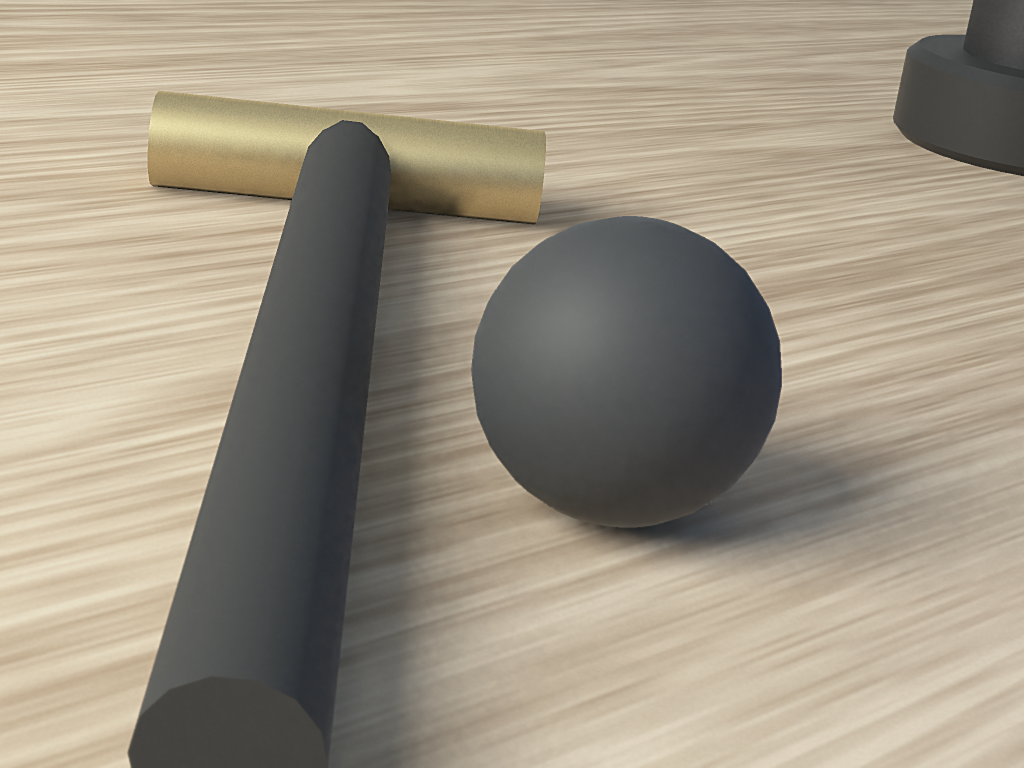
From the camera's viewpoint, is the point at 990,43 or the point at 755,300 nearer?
the point at 755,300

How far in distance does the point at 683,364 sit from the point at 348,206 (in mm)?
137

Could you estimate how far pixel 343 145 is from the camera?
43.9 centimetres

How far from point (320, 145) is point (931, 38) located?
31.2 cm

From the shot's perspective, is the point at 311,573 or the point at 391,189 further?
the point at 391,189

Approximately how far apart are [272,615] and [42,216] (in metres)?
0.25

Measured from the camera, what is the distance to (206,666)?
0.672 feet

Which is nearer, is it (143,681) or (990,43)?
(143,681)

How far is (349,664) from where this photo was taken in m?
0.26

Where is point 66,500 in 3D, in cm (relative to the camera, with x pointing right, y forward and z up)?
(-7.9, 29.3, -2.1)

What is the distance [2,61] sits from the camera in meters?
0.59

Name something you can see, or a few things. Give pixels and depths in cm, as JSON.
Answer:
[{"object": "ball", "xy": [626, 371], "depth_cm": 27.5}]

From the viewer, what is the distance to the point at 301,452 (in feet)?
0.86

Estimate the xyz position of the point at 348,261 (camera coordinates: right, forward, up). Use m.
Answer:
(-0.035, 0.356, 0.026)

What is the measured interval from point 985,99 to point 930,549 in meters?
0.33

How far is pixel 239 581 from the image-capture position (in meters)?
0.22

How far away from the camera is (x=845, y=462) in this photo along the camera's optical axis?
0.35 metres

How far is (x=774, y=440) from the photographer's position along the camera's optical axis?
35.4cm
